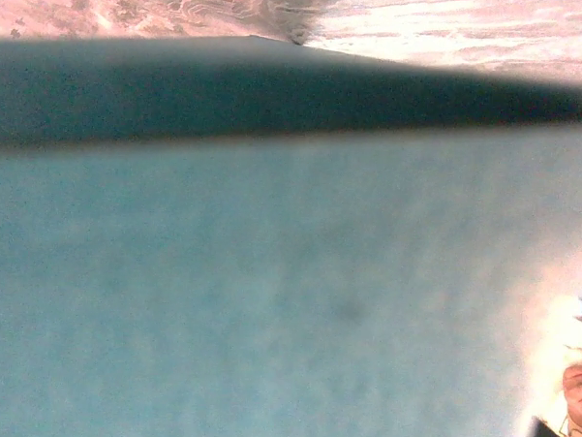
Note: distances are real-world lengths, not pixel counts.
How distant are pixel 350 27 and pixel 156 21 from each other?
0.160 m

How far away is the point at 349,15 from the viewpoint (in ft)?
0.478

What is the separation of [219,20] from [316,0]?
79mm

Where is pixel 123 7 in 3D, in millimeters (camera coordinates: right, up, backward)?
(-113, 142, -250)

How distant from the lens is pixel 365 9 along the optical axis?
0.137 meters

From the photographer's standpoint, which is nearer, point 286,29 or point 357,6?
point 357,6

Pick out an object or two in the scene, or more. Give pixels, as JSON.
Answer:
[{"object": "paper box", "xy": [264, 296]}]

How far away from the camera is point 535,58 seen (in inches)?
4.80

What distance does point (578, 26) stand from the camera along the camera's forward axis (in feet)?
0.337

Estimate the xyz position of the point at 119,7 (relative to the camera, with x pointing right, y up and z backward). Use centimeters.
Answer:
(-11.7, 14.4, -25.4)

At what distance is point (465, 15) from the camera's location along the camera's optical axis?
11.7 cm

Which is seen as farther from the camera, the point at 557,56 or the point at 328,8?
the point at 328,8

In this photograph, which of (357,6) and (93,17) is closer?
(357,6)

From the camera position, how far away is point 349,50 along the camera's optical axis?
0.570 ft

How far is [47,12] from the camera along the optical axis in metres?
0.364

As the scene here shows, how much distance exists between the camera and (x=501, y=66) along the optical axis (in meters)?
0.134

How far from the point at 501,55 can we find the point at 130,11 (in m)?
0.236

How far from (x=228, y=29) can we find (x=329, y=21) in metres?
0.079
